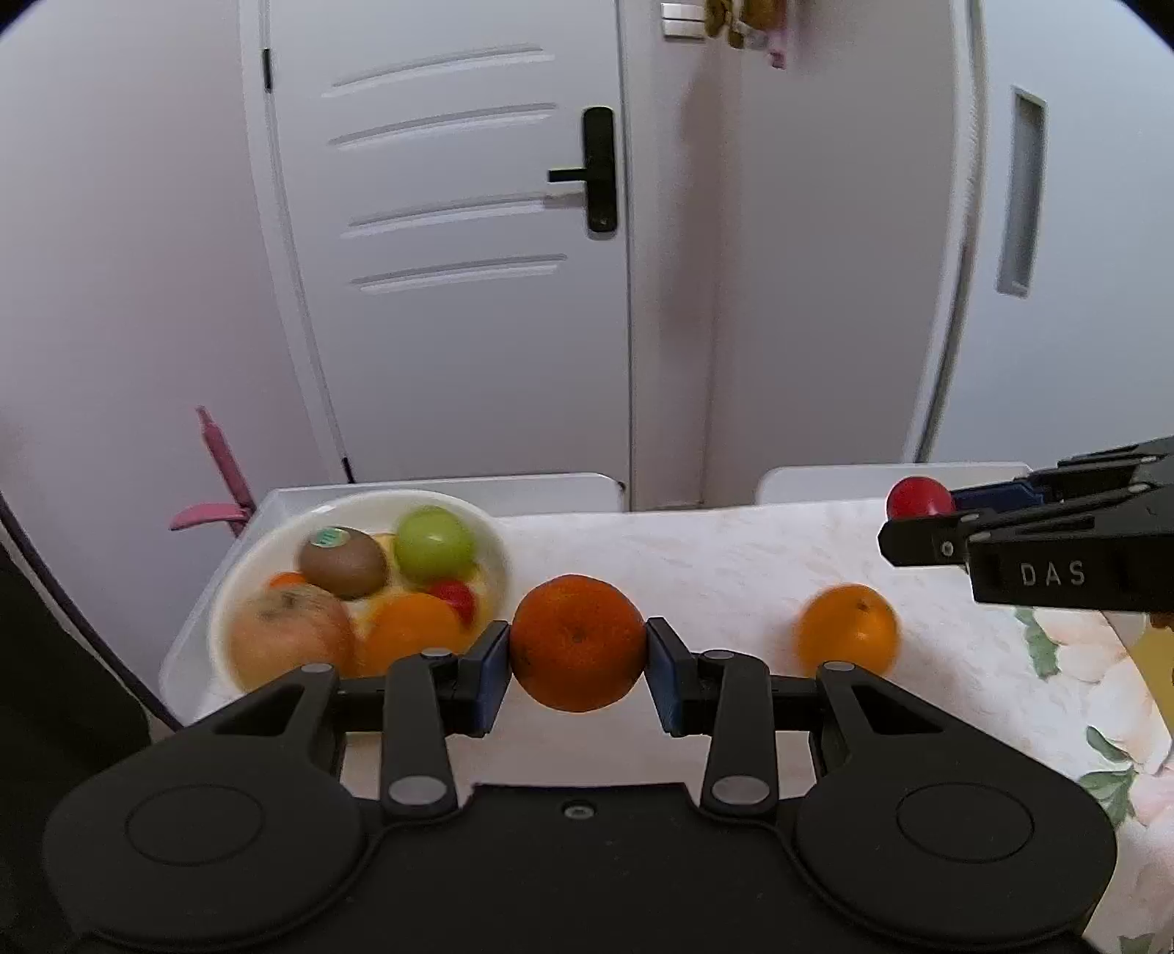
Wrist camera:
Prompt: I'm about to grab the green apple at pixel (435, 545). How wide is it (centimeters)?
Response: 5.2 cm

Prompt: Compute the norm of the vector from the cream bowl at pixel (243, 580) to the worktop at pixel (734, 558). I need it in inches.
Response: 13.1 in

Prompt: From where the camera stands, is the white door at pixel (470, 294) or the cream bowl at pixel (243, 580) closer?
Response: the cream bowl

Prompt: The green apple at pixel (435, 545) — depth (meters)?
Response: 0.314 m

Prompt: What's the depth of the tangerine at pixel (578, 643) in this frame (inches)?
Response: 5.0 in

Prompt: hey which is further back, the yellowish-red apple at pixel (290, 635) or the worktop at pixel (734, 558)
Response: the worktop

